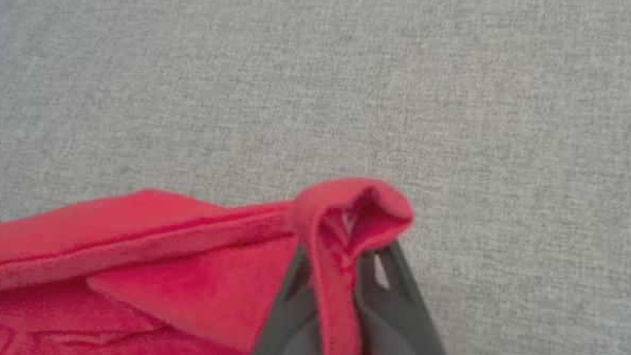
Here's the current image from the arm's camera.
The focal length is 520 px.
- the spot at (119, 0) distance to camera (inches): 10.0
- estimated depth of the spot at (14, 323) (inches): 7.2
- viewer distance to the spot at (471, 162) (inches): 6.7
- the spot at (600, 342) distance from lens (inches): 5.5
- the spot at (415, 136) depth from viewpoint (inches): 7.1
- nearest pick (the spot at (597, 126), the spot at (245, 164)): spot at (597, 126)
